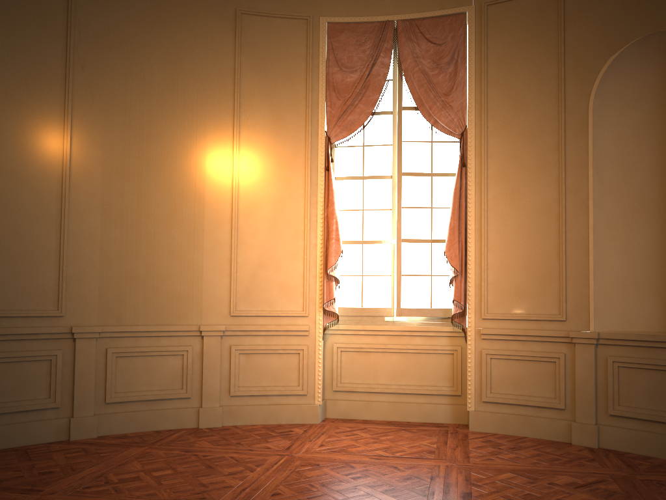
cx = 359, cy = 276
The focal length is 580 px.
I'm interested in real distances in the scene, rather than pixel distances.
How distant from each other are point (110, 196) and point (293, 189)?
61.4 inches

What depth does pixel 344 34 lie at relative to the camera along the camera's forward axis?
537 cm

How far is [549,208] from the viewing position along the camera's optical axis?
15.7ft

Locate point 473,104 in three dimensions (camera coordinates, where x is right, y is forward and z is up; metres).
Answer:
(1.01, 5.13, 1.53)

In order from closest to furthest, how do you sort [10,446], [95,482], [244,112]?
[95,482], [10,446], [244,112]

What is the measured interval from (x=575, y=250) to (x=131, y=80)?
13.0 ft

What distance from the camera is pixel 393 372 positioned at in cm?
542

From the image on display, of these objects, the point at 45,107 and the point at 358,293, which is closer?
the point at 45,107

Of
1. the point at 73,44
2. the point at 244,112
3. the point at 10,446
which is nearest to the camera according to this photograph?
the point at 10,446

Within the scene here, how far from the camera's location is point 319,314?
5281 mm

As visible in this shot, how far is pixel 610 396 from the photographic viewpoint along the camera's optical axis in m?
4.42

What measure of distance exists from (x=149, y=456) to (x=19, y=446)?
1.09 meters

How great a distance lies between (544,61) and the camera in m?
4.86

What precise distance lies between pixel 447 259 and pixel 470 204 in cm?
53

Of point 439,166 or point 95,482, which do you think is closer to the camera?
point 95,482

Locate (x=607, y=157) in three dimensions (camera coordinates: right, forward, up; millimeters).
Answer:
(2030, 4718, 971)

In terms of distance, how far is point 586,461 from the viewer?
13.3ft

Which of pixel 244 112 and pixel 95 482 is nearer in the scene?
pixel 95 482

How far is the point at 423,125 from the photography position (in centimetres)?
541

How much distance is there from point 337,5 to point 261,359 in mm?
3373

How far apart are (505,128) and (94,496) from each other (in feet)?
13.5

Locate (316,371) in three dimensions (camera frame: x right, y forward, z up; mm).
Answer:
(-394, 5263, -864)

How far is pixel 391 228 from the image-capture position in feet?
17.9
